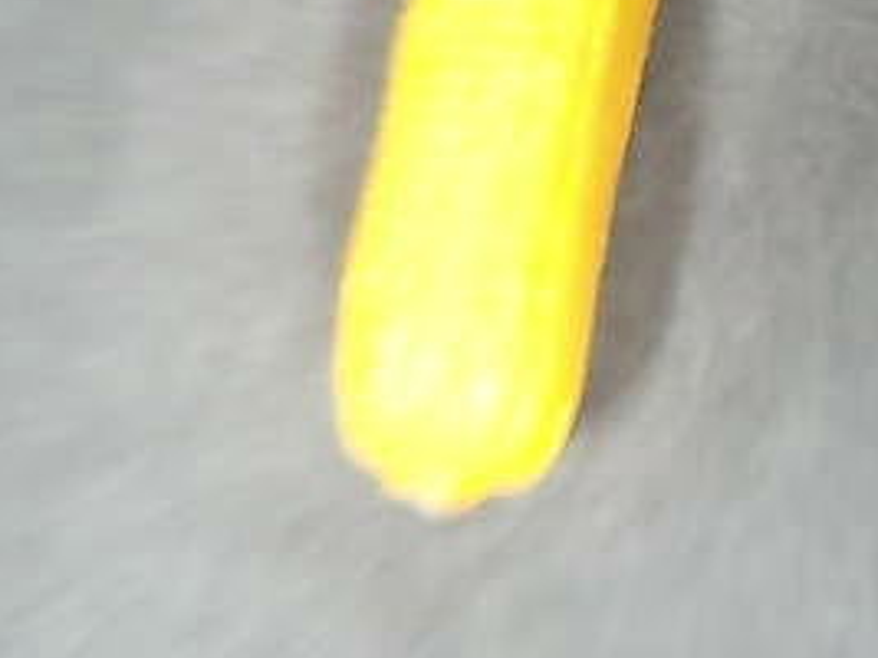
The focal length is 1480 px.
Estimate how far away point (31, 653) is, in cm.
27.3
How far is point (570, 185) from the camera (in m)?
0.227
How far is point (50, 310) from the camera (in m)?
0.276
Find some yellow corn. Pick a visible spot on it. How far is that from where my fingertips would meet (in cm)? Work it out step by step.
Where the fingertips would meet: pixel (432, 518), depth ≈ 13.4 cm
Yellow corn: pixel (521, 41), depth ≈ 22.7 cm
Ahead = object depth − fingertip depth = 22.7 − 13.4 = 9.3 cm
Right of the fingertips ≈ 1.3 cm
Down from the fingertips ≈ -5.5 cm
Straight-line distance = √(ahead² + right² + down²) = √(9.3² + 1.3² + (-5.5)²) = 10.9 cm
